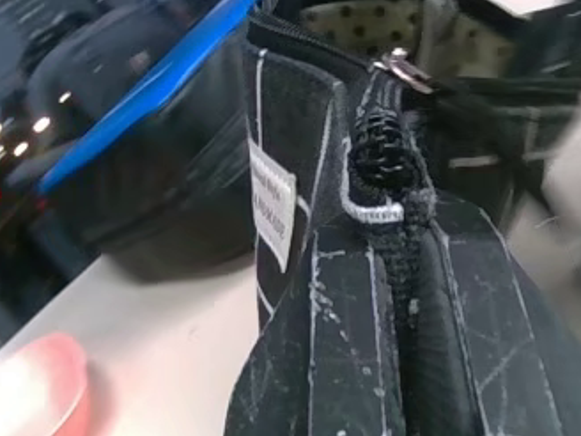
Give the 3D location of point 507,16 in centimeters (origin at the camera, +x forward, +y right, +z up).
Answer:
(17.4, 5.5, 5.1)

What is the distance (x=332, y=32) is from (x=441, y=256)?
3.81 inches

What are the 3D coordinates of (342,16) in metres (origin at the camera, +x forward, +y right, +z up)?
(0.159, 0.012, 0.046)

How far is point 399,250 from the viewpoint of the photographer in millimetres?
78

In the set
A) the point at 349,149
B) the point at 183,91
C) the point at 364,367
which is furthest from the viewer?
the point at 183,91

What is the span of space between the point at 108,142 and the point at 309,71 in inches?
12.59

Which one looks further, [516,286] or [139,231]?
[139,231]

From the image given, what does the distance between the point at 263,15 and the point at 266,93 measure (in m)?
0.018

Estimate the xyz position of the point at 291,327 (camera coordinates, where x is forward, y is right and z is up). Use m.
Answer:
(0.070, 0.000, -0.011)

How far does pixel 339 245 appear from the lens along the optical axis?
0.077 metres

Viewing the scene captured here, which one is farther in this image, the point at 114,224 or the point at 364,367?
the point at 114,224

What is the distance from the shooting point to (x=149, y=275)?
52.3cm

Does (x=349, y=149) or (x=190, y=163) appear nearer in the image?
(x=349, y=149)

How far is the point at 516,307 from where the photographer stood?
68 millimetres

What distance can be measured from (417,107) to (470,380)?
2.27 inches

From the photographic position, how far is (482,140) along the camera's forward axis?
0.116 meters

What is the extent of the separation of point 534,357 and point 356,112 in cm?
5.0

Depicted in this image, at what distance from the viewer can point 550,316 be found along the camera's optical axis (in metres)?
0.068

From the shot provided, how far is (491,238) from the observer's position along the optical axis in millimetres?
77

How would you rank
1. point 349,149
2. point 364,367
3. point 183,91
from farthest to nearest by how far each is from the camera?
point 183,91 → point 349,149 → point 364,367

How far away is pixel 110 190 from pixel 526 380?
410mm

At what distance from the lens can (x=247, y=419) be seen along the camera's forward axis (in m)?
0.064

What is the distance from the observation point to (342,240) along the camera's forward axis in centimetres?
7.8
